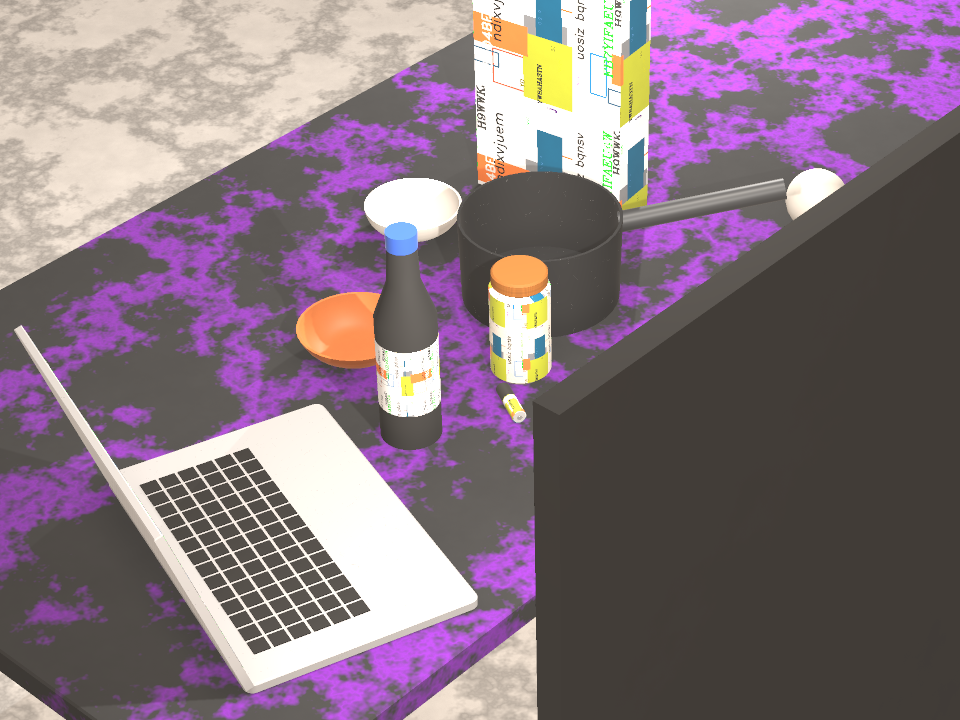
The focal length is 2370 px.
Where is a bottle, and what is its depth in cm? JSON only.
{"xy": [407, 348], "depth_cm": 220.0}
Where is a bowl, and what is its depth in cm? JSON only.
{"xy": [340, 330], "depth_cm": 242.4}
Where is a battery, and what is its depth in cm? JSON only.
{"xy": [511, 402], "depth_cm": 230.5}
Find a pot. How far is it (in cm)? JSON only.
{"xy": [569, 229], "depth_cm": 252.1}
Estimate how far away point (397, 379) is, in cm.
222.3
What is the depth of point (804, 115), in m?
2.755
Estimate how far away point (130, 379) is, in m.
2.374
